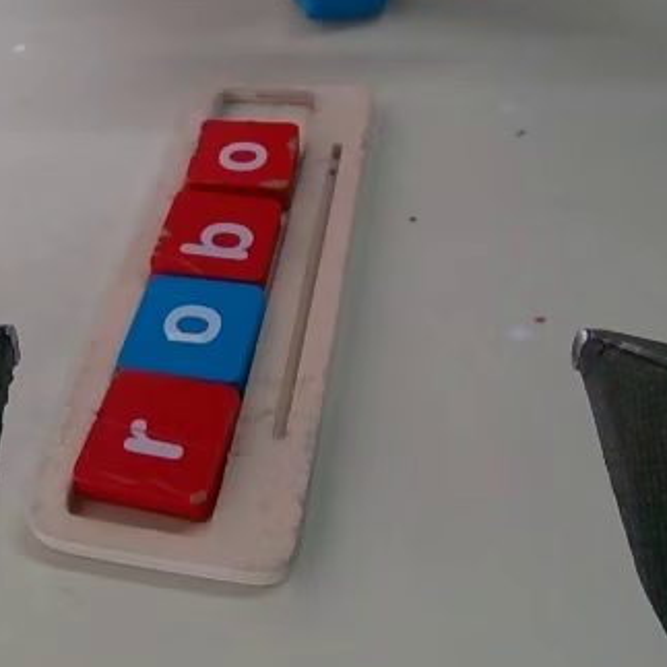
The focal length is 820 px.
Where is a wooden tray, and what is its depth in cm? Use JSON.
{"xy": [244, 544], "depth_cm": 16.3}
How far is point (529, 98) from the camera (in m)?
0.258
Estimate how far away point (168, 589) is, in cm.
16.0
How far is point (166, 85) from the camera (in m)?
0.279
